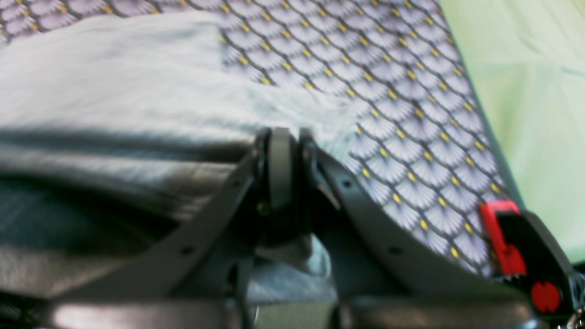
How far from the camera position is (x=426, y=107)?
234 millimetres

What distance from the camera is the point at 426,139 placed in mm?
222

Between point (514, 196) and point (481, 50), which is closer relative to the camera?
point (514, 196)

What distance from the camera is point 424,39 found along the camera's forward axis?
0.879 feet

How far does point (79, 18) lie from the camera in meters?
0.201

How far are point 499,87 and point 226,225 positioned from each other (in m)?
0.332

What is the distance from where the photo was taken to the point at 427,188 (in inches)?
8.14

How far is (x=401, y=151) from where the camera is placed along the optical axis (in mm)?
214

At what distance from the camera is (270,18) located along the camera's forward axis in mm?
245

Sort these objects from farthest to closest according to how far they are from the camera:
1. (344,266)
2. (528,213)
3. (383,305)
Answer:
1. (528,213)
2. (344,266)
3. (383,305)

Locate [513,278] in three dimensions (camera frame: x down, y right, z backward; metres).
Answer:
(0.088, 0.172, -0.193)

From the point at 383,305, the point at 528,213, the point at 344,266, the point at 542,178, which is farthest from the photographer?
the point at 542,178

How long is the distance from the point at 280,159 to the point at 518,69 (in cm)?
34.6

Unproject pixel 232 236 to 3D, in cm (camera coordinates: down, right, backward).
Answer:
(2.0, -1.7, -7.0)

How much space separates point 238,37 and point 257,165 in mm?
181

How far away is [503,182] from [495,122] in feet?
0.209

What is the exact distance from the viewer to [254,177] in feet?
0.295

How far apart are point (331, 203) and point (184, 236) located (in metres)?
0.043

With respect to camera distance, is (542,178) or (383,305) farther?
(542,178)

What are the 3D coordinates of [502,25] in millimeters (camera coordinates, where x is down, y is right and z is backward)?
(-178, 268, -315)

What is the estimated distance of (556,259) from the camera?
17.2cm

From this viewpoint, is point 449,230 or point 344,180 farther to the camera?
point 449,230

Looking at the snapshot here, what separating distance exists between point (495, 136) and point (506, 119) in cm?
3.1
